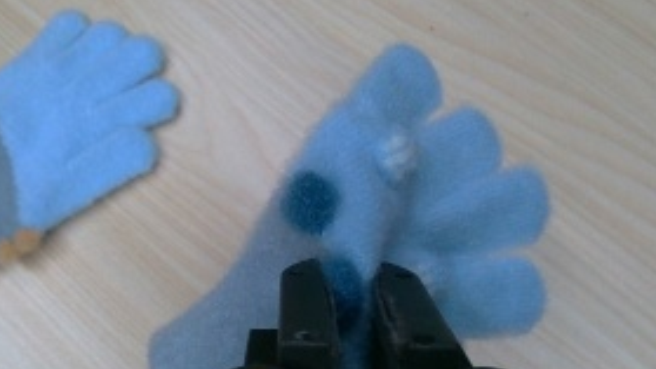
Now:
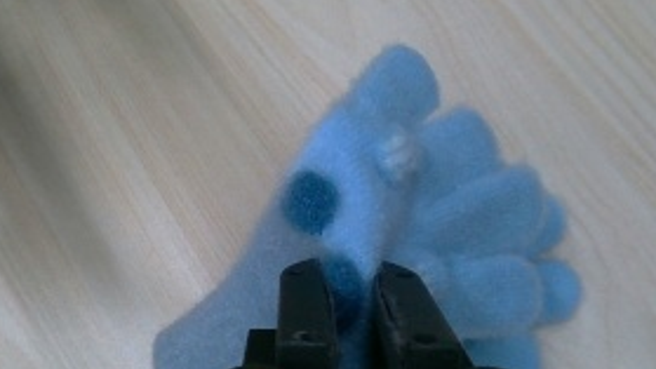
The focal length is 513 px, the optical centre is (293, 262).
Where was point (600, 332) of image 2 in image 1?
[200, 124]
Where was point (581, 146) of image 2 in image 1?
[175, 7]
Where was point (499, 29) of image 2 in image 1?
out of view
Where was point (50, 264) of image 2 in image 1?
out of view
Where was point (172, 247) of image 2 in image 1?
out of view
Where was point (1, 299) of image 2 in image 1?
out of view
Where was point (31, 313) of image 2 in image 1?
out of view
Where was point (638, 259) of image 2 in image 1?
[220, 72]
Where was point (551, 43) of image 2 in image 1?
out of view
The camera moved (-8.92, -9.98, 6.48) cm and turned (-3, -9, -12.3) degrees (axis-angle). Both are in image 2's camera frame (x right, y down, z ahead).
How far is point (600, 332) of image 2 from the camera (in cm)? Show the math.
Match in image 1: (200, 124)
Lens distortion: small
Without the rotation = (200, 124) rotated by (3, 9, 12.3) degrees = (315, 88)
Parallax in x = 315 - 600 = -285 px
Pixels from centre = 315 - 293 = 22 px
Depth = (focal length · move right - pixels from centre · move ahead) / parallax = (513 · (-8.92) - 22 · 6.48) / (-285) = (-4575.96 - 142.56) / (-285) = -4718.52 / (-285) = 16.6 cm
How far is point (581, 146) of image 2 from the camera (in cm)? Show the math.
Match in image 1: (175, 7)
Lens distortion: small
Without the rotation = (175, 7) rotated by (3, 9, 12.3) degrees = (315, -34)
Parallax in x = 315 - 581 = -266 px
Pixels from centre = 315 - 293 = 22 px
Depth = (focal length · move right - pixels from centre · move ahead) / parallax = (513 · (-8.92) - 22 · 6.48) / (-266) = (-4575.96 - 142.56) / (-266) = -4718.52 / (-266) = 17.7 cm
